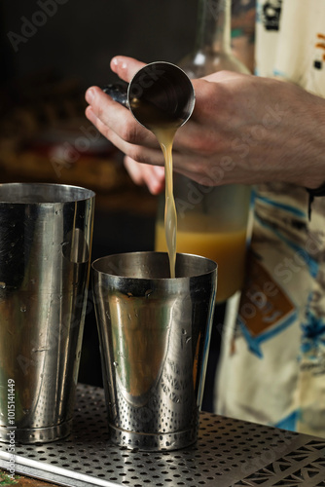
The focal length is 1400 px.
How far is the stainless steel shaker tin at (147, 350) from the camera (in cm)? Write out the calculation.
Opposite edges: (154, 251), (154, 450)
Actual size ≈ 14.6 cm
Apparent size = 450 - 251 = 199 px
Distance from the camera = focal length × actual size / apparent size = 1400 × 14.6 / 199 = 102.7 cm
